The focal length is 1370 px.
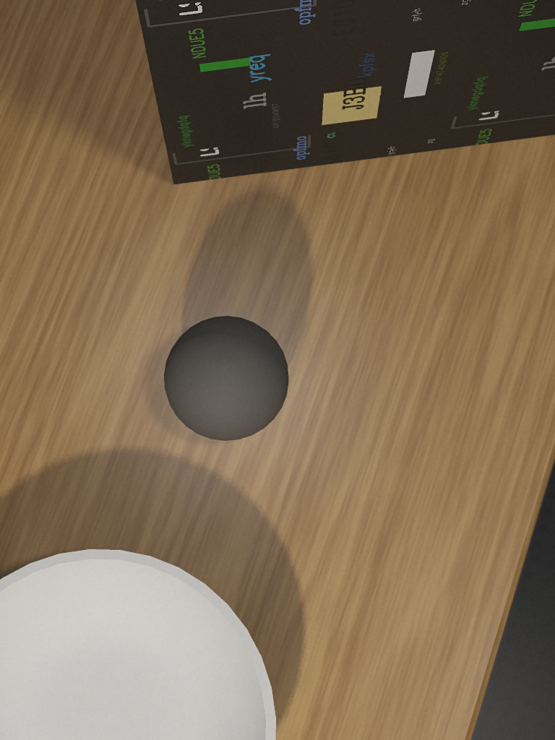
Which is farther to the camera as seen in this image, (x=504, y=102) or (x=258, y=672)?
(x=504, y=102)

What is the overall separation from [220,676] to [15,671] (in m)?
0.065

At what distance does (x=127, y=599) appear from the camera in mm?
430

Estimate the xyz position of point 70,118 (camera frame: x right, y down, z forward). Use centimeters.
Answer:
(-7.3, -8.9, 48.3)

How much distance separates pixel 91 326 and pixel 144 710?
128mm

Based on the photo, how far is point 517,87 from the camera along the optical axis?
0.438 meters

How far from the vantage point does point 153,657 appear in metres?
0.433

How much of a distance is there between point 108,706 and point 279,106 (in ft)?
0.638

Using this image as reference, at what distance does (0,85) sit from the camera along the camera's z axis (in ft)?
1.596

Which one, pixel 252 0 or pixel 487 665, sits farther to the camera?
pixel 487 665

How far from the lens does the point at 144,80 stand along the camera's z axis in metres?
0.487

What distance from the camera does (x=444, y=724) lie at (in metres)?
0.431

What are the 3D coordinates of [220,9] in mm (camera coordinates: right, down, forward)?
(-15, -96, 365)

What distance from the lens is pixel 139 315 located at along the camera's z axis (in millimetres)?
465

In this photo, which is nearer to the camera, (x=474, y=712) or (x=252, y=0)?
(x=252, y=0)

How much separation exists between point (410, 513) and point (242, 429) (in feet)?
0.210

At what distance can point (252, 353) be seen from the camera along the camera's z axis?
0.423 meters
